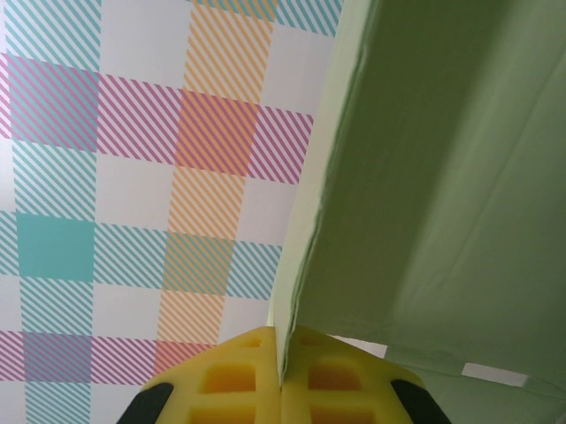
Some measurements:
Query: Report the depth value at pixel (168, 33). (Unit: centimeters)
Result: 36.6 cm
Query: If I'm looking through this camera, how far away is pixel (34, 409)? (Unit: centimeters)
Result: 52.1 cm
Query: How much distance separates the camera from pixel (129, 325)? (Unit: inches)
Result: 19.2 in
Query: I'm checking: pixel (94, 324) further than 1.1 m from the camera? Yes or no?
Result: no
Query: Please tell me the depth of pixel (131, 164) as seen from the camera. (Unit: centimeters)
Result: 41.0 cm
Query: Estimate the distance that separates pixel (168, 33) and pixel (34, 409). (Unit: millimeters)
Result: 571 mm
